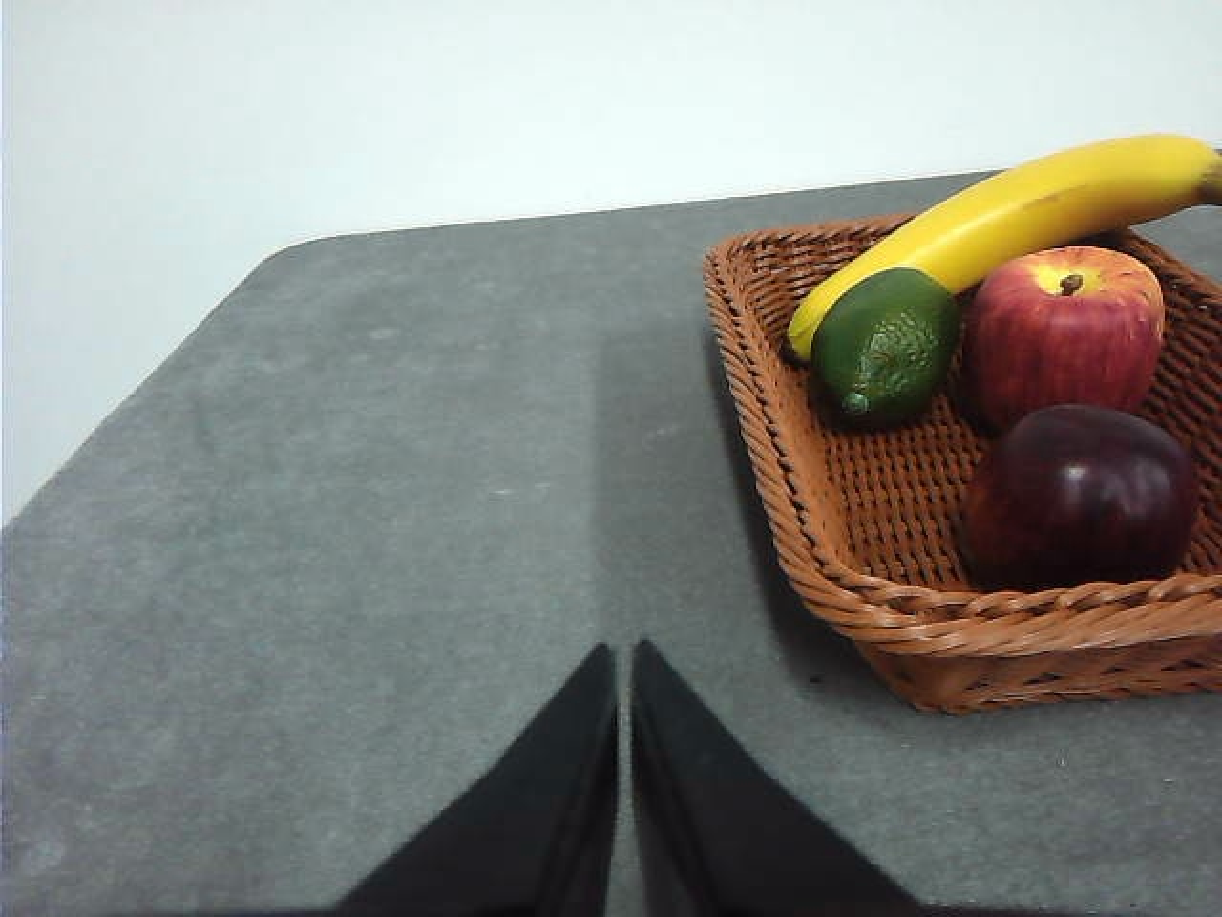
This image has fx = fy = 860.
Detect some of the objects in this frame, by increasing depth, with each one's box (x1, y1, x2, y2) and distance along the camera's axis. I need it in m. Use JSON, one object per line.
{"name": "red apple", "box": [962, 246, 1165, 430], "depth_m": 0.308}
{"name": "brown wicker basket", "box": [705, 214, 1222, 713], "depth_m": 0.318}
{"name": "green avocado", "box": [810, 267, 960, 430], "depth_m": 0.339}
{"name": "yellow banana", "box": [787, 134, 1222, 361], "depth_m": 0.377}

